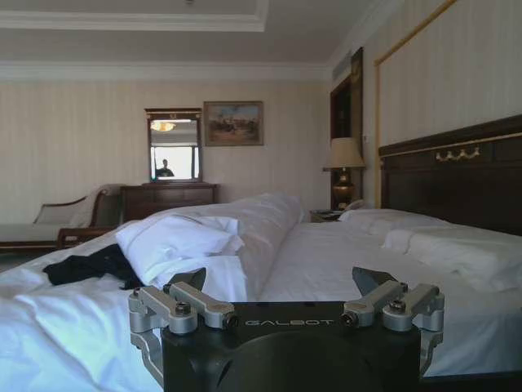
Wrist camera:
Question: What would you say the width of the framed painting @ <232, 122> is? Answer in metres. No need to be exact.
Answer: 0.8

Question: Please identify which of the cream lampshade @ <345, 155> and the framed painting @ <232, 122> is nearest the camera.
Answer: cream lampshade

